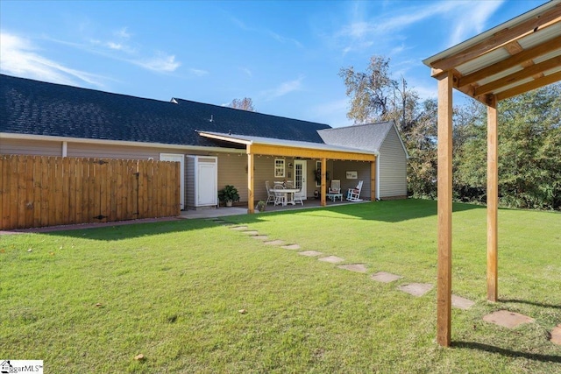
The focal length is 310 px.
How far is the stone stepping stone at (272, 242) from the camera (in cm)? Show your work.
Endpoints: (264, 242), (283, 242)
Real size ~ 38.2 cm
Apparent size = 283 - 264 = 19 px
Distance from the camera = focal length * real size / apparent size = 310 * 38.2 / 19 = 623.3 cm
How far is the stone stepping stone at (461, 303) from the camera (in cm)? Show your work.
Endpoints: (451, 298), (473, 305)
Real size ~ 24.4 cm
Apparent size = sqrt((473 - 451)**2 + (305 - 298)**2) = 23 px
Distance from the camera = focal length * real size / apparent size = 310 * 24.4 / 23 = 328.9 cm
